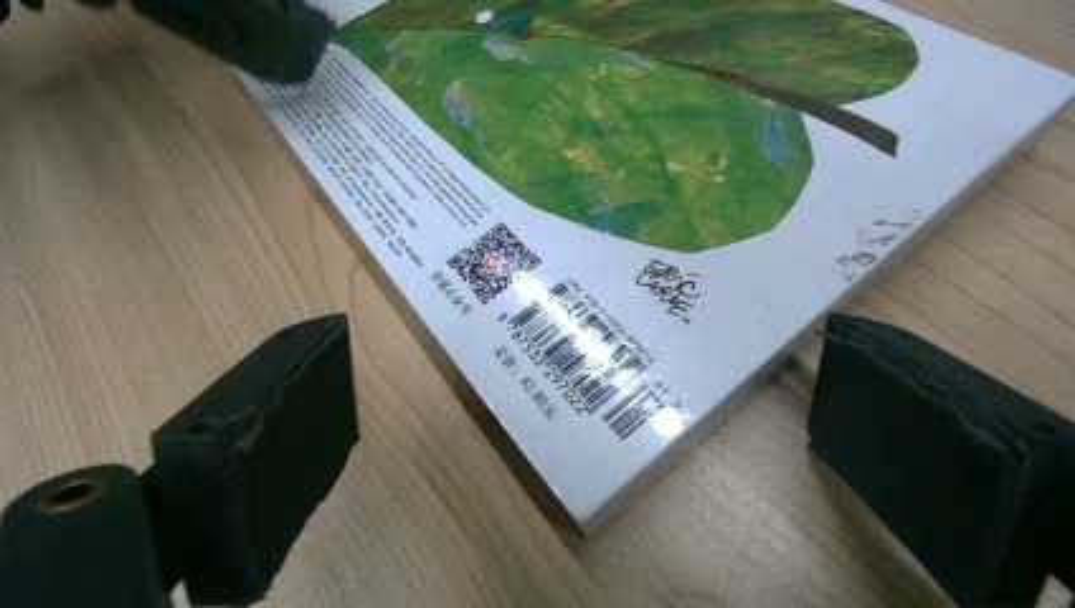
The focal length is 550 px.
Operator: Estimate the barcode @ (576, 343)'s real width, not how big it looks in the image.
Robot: 15 mm
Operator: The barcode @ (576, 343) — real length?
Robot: 26 mm
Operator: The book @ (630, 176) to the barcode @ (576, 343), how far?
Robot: 35 mm
